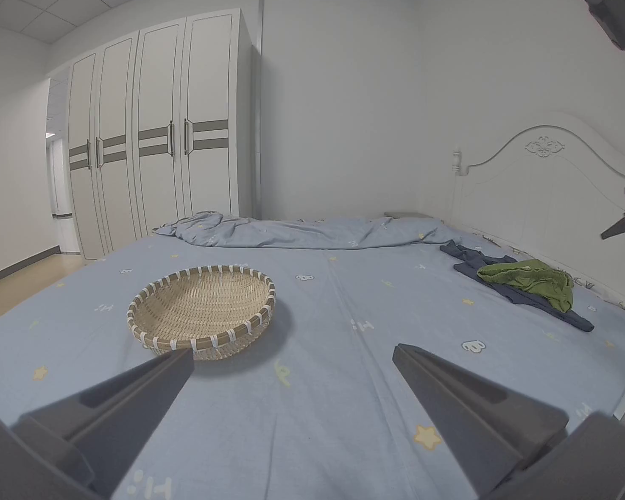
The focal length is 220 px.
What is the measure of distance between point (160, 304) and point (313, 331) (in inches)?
12.42

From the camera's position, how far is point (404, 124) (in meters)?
1.758

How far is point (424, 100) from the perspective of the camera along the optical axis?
5.556ft

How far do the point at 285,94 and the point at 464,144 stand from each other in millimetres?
1433

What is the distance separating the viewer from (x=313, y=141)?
1.745 metres

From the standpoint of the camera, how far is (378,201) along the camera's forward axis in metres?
1.952

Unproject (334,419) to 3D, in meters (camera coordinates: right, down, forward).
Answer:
(0.031, 0.214, 0.238)

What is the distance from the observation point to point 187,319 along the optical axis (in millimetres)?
397

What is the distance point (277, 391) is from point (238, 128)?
146.6 cm

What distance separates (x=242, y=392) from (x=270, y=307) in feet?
0.457

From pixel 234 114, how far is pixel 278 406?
1478mm

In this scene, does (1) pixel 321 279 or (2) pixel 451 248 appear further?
(2) pixel 451 248

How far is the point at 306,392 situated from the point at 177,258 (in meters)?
0.684

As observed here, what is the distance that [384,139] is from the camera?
1787mm

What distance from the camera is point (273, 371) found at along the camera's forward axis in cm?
30.8

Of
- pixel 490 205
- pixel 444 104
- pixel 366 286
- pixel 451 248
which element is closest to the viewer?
pixel 366 286

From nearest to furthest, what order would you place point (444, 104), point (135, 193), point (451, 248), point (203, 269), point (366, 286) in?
point (203, 269) < point (366, 286) < point (451, 248) < point (135, 193) < point (444, 104)

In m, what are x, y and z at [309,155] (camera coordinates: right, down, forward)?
(-0.018, -0.799, 1.778)

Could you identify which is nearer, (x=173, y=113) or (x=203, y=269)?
(x=203, y=269)

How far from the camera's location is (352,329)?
418 mm

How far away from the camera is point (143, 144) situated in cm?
114.8

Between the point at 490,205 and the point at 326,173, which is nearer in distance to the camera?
the point at 490,205

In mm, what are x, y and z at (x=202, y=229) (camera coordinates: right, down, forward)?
(-519, -98, 956)
